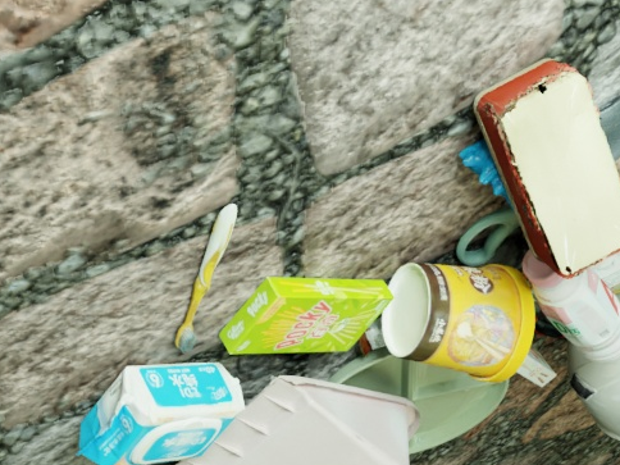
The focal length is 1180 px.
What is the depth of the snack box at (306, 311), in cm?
110.0
